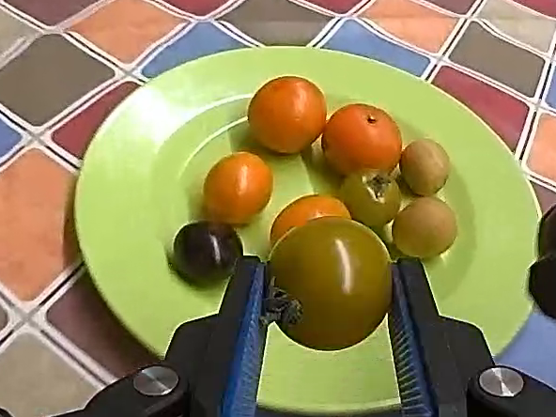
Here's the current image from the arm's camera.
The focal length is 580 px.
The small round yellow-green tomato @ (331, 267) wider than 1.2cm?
Yes
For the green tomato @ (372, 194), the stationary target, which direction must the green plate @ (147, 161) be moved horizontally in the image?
Right
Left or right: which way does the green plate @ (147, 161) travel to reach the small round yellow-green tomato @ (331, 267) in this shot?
Right
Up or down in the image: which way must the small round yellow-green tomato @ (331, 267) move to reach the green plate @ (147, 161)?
Up
